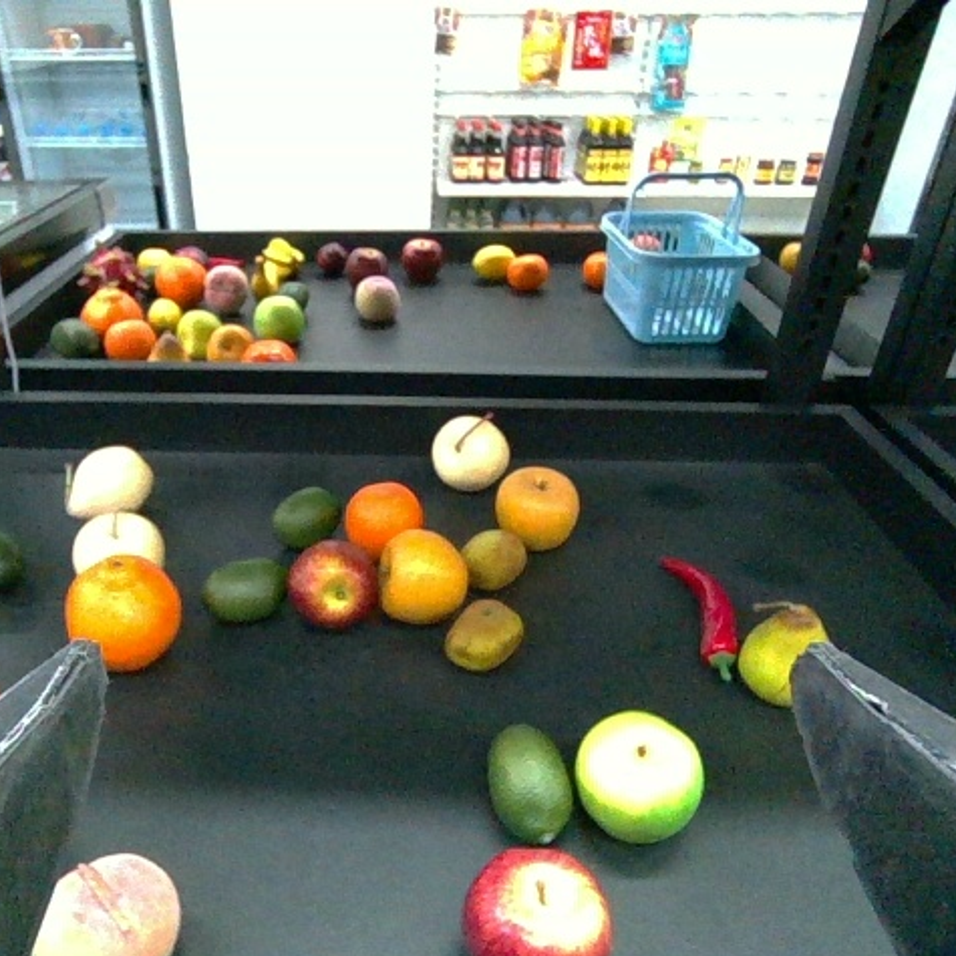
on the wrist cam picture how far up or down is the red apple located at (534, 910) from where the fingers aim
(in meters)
Down by 0.373 m
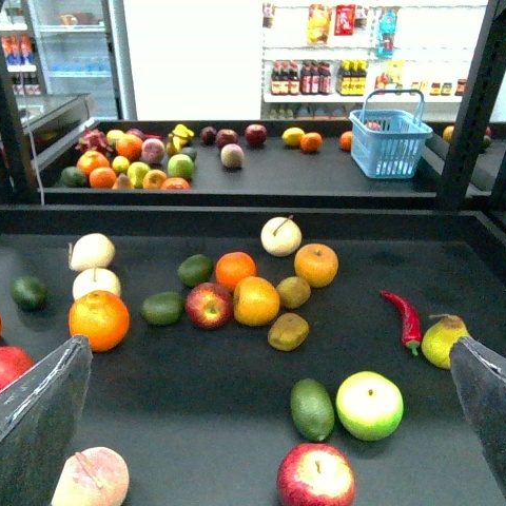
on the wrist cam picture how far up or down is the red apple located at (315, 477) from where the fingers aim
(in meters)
Down by 0.373 m
